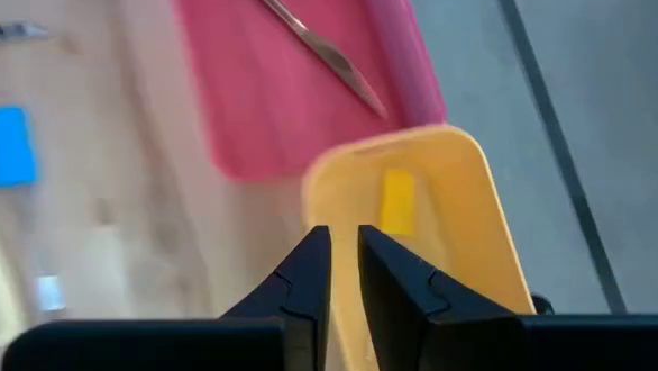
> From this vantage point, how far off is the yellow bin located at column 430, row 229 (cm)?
Roughly 34.0 cm from the viewpoint.
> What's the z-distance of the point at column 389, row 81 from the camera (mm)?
It's 350 mm away.
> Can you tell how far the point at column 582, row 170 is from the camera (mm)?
Approximately 1515 mm.
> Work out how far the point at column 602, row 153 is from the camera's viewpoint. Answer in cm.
Its depth is about 155.3 cm.
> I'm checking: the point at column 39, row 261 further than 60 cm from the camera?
No.
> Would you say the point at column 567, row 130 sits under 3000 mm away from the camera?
Yes.
